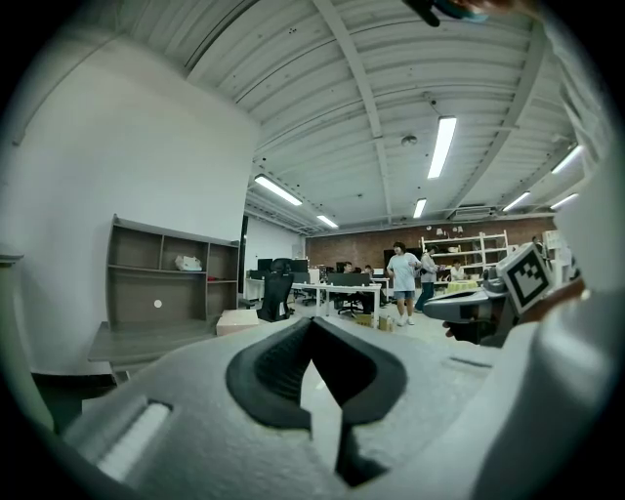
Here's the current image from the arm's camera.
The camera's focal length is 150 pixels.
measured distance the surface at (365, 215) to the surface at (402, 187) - 1.87 m
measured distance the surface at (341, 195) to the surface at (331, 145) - 1.66 m
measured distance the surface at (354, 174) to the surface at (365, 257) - 3.18 m
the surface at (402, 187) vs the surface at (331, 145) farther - the surface at (402, 187)
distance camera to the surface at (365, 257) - 5.08 m
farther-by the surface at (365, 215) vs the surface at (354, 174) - 2.10 m
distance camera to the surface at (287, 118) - 1.51 m
